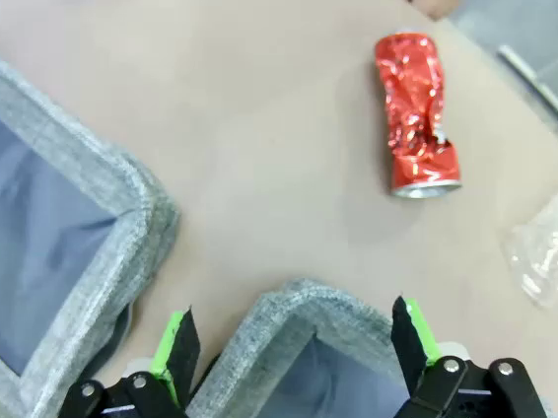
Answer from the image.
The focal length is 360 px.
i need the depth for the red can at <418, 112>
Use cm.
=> 24.0 cm
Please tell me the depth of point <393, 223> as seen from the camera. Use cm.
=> 26.6 cm
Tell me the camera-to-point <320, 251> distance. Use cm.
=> 25.5 cm
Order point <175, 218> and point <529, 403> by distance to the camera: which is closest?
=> point <529, 403>
